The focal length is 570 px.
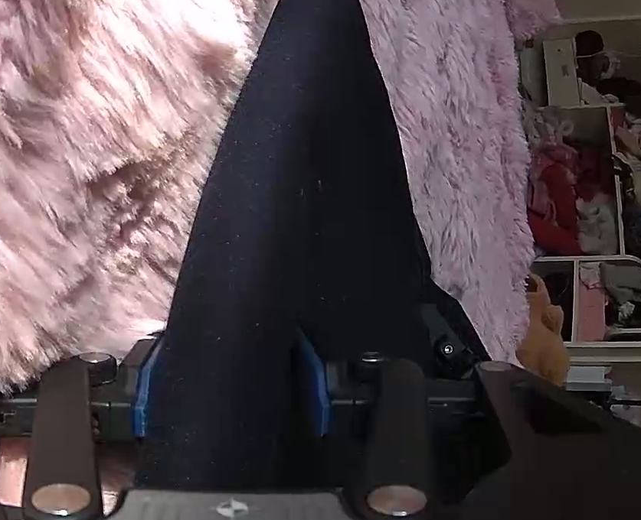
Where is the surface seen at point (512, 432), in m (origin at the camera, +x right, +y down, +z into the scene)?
(0.029, 0.025, 0.078)

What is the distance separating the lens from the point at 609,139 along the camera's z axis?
7.667 ft

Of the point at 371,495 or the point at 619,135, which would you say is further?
the point at 619,135

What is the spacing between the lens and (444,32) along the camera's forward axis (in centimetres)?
36.4

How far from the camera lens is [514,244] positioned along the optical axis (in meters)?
0.63

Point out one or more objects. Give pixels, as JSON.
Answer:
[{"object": "pants", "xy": [296, 185]}]

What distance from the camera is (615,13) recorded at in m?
2.43

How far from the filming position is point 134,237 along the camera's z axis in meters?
0.12

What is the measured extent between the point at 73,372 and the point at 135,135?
5.7 cm

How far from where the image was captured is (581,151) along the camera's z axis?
2405 mm

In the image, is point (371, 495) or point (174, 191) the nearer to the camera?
point (371, 495)

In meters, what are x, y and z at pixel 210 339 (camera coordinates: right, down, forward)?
(-0.020, 0.015, 0.106)

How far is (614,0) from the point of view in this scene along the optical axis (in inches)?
93.05

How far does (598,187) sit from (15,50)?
8.323ft

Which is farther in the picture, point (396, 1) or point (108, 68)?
point (396, 1)

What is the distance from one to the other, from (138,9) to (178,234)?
0.06 meters

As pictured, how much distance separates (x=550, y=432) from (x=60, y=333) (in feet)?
0.30

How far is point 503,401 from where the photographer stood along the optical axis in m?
0.09
